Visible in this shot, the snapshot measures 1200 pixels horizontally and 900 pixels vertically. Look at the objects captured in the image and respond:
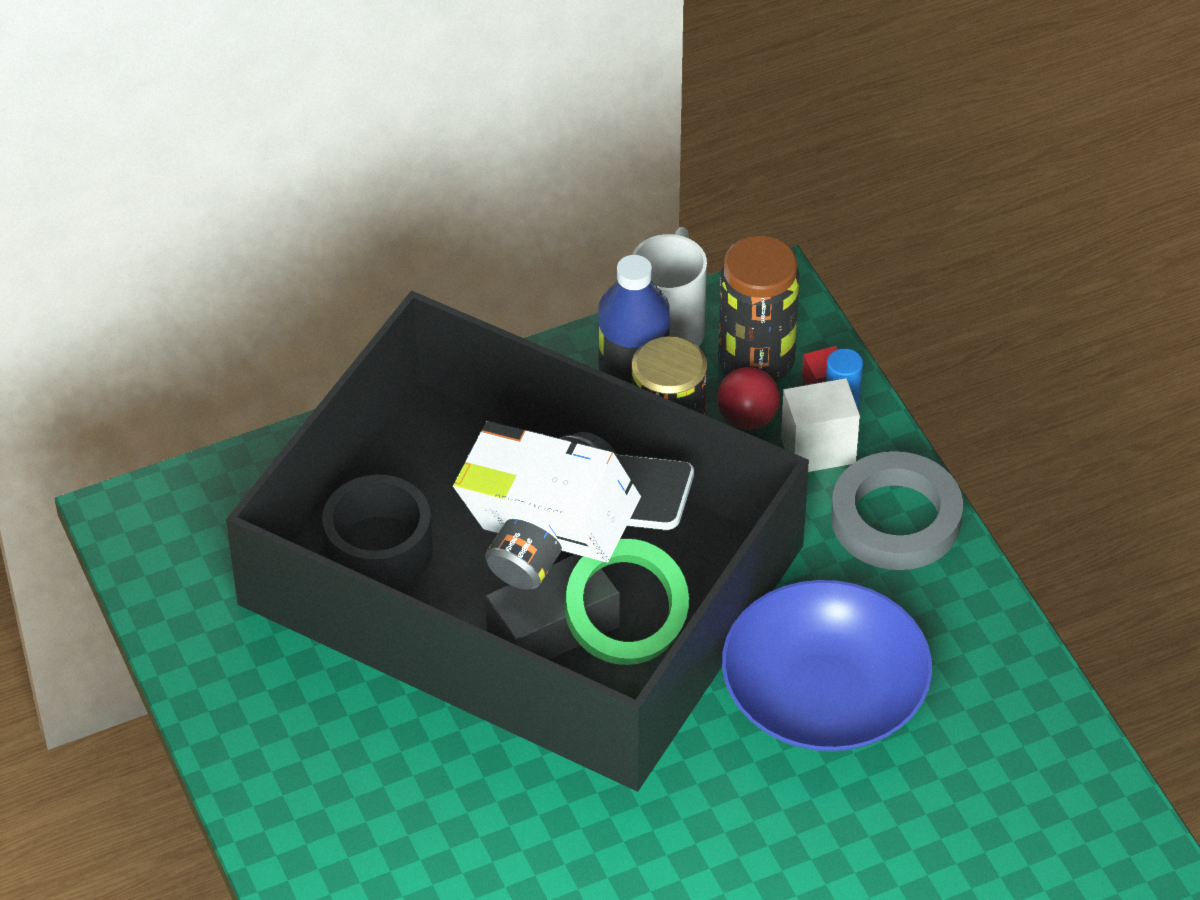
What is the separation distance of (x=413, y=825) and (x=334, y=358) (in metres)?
0.814

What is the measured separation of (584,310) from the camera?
3750 mm

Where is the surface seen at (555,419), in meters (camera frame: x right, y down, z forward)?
(-0.040, -0.027, 3.172)

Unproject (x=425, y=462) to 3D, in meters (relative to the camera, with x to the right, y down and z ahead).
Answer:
(-0.157, 0.011, 3.183)

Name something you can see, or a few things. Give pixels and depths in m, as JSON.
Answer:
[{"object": "block", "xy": [545, 611], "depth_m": 3.011}]

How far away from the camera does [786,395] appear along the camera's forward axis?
123.91 inches

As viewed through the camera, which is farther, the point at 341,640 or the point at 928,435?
the point at 928,435

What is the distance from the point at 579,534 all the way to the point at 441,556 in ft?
0.668

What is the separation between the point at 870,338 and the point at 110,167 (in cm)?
126.9

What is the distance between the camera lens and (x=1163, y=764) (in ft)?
12.754

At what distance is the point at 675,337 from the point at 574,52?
1.484ft

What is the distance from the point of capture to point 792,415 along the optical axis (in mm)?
3133

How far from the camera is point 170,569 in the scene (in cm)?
311.0

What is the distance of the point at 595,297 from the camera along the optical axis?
3742mm

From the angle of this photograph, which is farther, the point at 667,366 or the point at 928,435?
the point at 928,435

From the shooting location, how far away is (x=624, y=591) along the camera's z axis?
3.089m

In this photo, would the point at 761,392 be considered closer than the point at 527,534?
No

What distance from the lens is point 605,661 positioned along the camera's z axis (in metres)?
3.041
